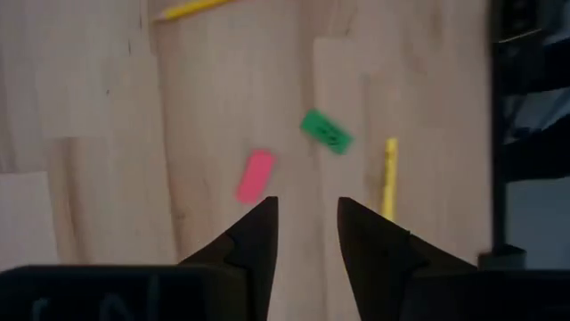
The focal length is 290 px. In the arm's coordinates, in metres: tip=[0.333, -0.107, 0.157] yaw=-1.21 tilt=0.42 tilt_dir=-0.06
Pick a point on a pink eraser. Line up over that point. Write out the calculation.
Pink eraser: at (262, 160)
Where the gripper would land: (267, 189)
Error right in the picture ≈ -0.005 m
Error up in the picture ≈ 0.026 m
Picture right, in the arm's axes = (cos(yaw), sin(yaw)) = (cos(-1.21), sin(-1.21)) = (0.353, -0.936)
Picture up, in the arm's axes = (-sin(yaw), cos(yaw)) = (0.936, 0.353)
Move = error right × picture right + error up × picture up = -0.005 × (0.353, -0.936) + 0.026 × (0.936, 0.353) = (0.023, 0.014) m
New position = tip + move = (0.333, -0.107) + (0.023, 0.014) = (0.356, -0.093) m
Length of the move = √(0.023² + 0.014²) = 0.027 m
Lined up already (within 0.02 m)? 0.027 ≥ 0.02, so no
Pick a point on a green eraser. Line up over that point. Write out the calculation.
Green eraser: at (317, 125)
Where the gripper would land: (267, 189)
Error right in the picture ≈ 0.046 m
Error up in the picture ≈ 0.059 m
Picture right, in the arm's axes = (cos(yaw), sin(yaw)) = (cos(-1.21), sin(-1.21)) = (0.353, -0.936)
Picture up, in the arm's axes = (-sin(yaw), cos(yaw)) = (0.936, 0.353)
Move = error right × picture right + error up × picture up = 0.046 × (0.353, -0.936) + 0.059 × (0.936, 0.353) = (0.071, -0.022) m
New position = tip + move = (0.333, -0.107) + (0.071, -0.022) = (0.404, -0.129) m
Length of the move = √(0.071² + (-0.022)²) = 0.074 m
Lined up already (within 0.02 m)? 0.074 ≥ 0.02, so no
